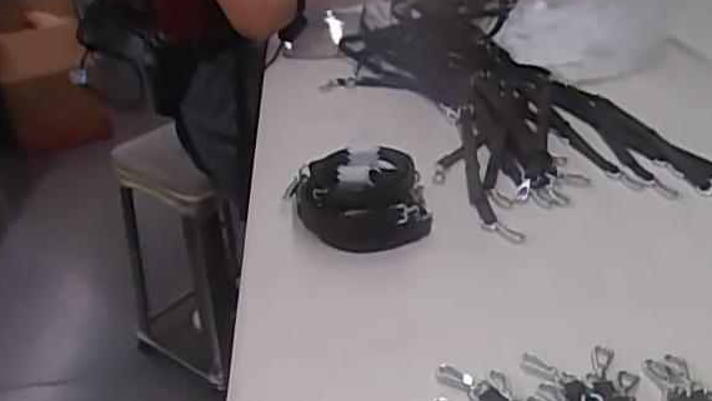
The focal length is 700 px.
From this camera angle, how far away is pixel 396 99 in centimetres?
115.4

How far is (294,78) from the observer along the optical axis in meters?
1.252

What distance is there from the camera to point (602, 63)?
3.922ft

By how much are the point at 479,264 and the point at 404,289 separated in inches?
3.53

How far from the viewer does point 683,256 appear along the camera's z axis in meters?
0.726

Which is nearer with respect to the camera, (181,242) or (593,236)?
(593,236)

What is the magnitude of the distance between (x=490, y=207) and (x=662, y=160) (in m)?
0.266

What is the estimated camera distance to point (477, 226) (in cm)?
82.4

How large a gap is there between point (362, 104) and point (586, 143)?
0.363m

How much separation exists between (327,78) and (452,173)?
15.07 inches

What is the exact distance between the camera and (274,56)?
1360mm

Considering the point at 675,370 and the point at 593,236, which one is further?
the point at 593,236

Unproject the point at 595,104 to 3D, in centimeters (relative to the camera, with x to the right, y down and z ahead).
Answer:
(37.8, -15.2, 110.2)

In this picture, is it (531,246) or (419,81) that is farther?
(419,81)

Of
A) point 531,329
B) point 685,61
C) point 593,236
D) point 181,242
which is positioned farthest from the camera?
point 181,242

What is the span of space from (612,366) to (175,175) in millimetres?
1085

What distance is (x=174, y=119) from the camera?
60.41 inches

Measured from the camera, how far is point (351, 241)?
2.564 feet

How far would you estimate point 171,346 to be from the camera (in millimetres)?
1853

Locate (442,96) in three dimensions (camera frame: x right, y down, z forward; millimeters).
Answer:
(142, -169, 1140)

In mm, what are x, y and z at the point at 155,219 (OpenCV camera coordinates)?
(-489, 46, 1709)

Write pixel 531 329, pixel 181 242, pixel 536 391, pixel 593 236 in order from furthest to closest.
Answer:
pixel 181 242 > pixel 593 236 > pixel 531 329 > pixel 536 391

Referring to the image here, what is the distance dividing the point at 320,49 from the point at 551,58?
464 millimetres
